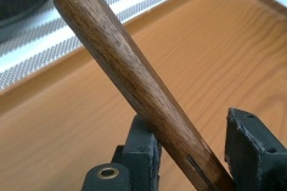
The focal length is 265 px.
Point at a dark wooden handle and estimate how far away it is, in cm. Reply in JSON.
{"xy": [138, 78], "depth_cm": 8.0}
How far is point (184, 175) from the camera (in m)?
0.159
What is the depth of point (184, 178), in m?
0.159
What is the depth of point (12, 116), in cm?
14.8
